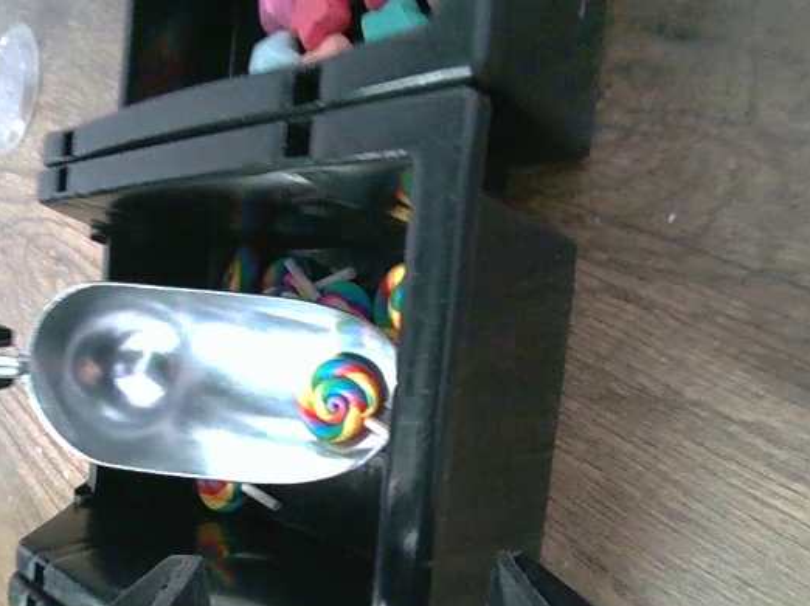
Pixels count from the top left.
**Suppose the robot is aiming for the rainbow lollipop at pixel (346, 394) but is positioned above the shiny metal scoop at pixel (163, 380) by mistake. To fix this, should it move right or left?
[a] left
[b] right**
b

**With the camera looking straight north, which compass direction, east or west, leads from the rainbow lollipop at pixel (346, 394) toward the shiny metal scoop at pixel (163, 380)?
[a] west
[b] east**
a

